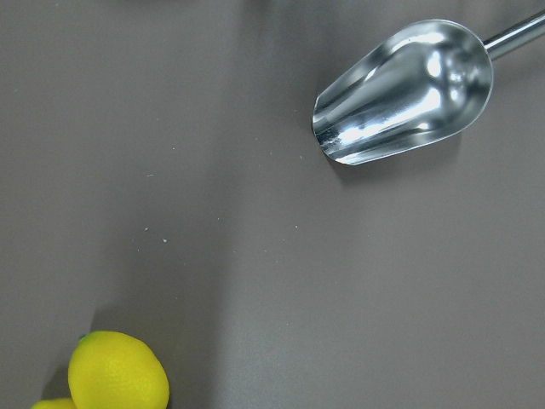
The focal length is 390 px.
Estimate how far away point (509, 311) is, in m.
0.357
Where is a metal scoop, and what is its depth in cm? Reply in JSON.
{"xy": [421, 87], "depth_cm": 33.6}
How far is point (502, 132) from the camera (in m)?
0.363
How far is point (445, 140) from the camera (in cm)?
36.1
